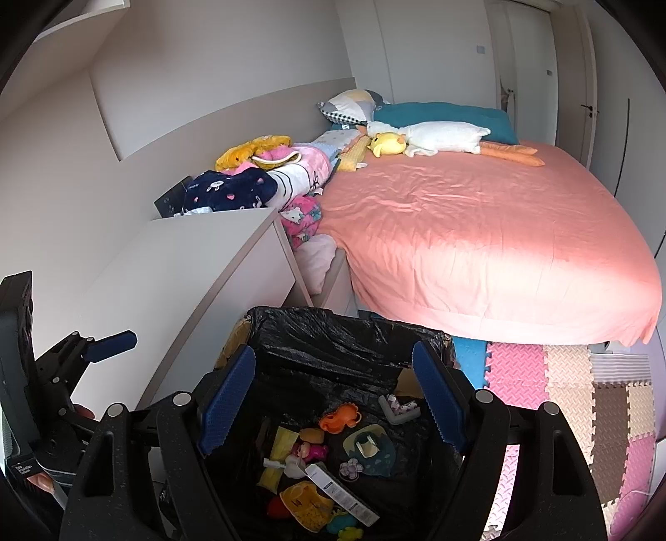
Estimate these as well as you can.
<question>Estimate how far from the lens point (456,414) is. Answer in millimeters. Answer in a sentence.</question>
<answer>Seen from the camera, point (456,414) lies at a depth of 68 mm.</answer>
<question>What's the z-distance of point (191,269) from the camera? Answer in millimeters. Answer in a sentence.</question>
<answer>Measured from the camera, point (191,269) is 361 mm away.</answer>
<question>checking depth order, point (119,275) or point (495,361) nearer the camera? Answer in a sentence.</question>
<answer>From the camera's viewpoint, the closer of point (119,275) and point (495,361) is point (119,275).</answer>
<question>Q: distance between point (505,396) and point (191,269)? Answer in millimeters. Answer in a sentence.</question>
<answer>The segment joining point (505,396) and point (191,269) has a length of 1043 mm.</answer>
